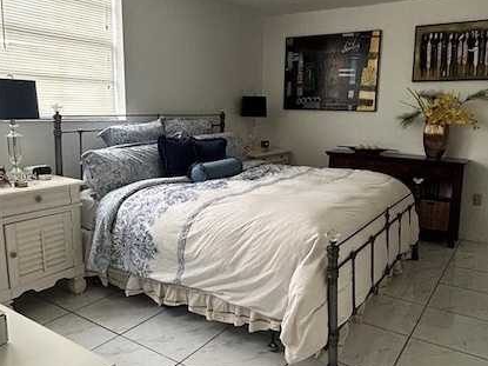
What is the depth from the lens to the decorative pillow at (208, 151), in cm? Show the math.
Edges: (194, 150), (226, 150)
True size across the view ≈ 27.7 cm
Size in the image = 226 - 194 = 32 px
Focal length ≈ 420 px
Depth = focal length × true size / size in the image = 420 × 27.7 / 32 = 363.6 cm
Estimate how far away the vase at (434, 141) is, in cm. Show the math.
Edges: (435, 123), (435, 160)
True size across the view ≈ 36.8 cm
Size in the image = 160 - 123 = 37 px
Depth = focal length × true size / size in the image = 420 × 36.8 / 37 = 417.7 cm
